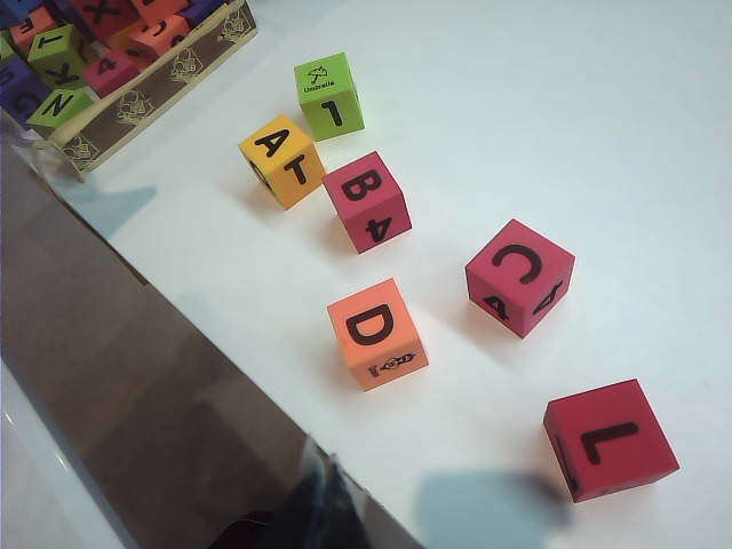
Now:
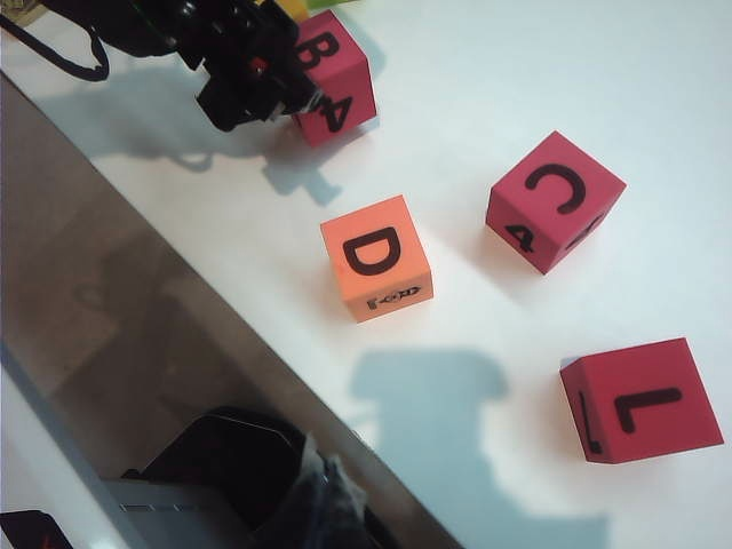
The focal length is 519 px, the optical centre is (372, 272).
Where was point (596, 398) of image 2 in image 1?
[564, 435]
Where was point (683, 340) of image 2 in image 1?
[634, 381]
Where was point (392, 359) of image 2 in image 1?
[396, 421]
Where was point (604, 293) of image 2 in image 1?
[576, 351]
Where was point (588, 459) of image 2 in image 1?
[574, 499]
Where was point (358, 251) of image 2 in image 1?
[358, 325]
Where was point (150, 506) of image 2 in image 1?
out of view
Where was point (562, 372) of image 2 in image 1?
[544, 423]
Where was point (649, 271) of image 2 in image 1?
[612, 329]
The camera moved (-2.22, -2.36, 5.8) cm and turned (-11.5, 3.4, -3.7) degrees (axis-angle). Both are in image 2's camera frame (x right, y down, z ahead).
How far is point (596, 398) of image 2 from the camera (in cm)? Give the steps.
Match in image 1: (564, 435)
Lens distortion: small
Without the rotation = (564, 435) rotated by (11.5, -3.4, 3.7) degrees = (515, 334)
Parallax in x = 515 - 596 = -81 px
Pixels from centre = 515 - 372 = 143 px
Depth = (focal length · move right - pixels from centre · move ahead) / parallax = (519 · (-2.22) - 143 · 5.8) / (-81) = (-1152.18 - 829.4) / (-81) = -1981.58 / (-81) = 24.5 cm
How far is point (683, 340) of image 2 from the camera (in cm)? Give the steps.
Match in image 1: (634, 381)
Lens distortion: small
Without the rotation = (634, 381) rotated by (11.5, -3.4, 3.7) degrees = (587, 289)
Parallax in x = 587 - 683 = -96 px
Pixels from centre = 587 - 372 = 215 px
Depth = (focal length · move right - pixels from centre · move ahead) / parallax = (519 · (-2.22) - 215 · 5.8) / (-96) = (-1152.18 - 1247) / (-96) = -2399.18 / (-96) = 25.0 cm
